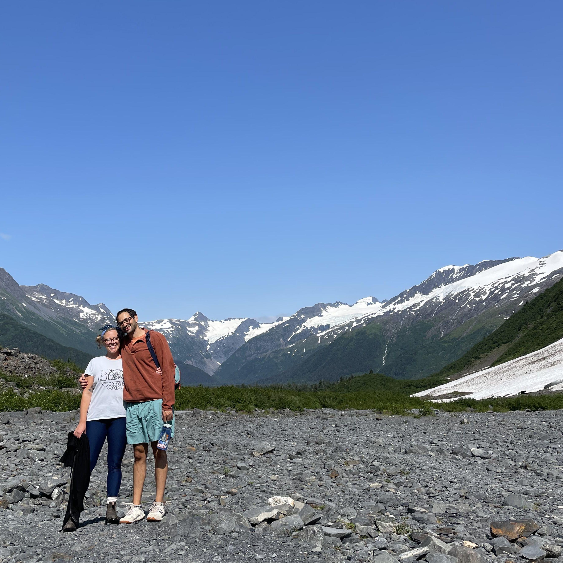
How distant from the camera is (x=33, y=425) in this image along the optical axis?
20.1m

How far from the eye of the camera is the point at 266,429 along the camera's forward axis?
75.9 feet

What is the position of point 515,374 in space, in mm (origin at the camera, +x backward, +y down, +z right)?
(-55651, 8610, 21792)

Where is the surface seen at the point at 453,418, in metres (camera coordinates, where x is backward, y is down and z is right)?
(-29.90, 6.84, 8.58)

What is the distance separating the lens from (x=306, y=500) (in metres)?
10.7

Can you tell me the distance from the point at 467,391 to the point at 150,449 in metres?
44.5

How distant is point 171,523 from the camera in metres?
8.79

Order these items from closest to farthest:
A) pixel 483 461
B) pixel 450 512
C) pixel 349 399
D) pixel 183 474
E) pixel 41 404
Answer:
pixel 450 512 < pixel 183 474 < pixel 483 461 < pixel 41 404 < pixel 349 399

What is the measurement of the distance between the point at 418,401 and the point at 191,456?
96.9 feet

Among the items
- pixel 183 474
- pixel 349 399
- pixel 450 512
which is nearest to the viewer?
pixel 450 512

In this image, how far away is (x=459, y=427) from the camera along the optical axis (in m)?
25.4

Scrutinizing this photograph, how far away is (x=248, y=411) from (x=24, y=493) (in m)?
21.6

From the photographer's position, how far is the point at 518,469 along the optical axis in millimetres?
14632

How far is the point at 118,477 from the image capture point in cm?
905

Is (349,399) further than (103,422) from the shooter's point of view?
Yes

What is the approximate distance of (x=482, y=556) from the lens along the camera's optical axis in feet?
24.8

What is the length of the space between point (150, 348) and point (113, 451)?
169cm

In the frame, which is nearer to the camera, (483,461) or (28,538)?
(28,538)

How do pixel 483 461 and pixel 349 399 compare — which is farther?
pixel 349 399

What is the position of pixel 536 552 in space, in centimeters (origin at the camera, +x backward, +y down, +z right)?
(-783, 345, 325)

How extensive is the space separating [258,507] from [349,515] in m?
1.48

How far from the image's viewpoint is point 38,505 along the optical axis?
33.4 feet

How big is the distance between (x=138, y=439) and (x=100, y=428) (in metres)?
0.61
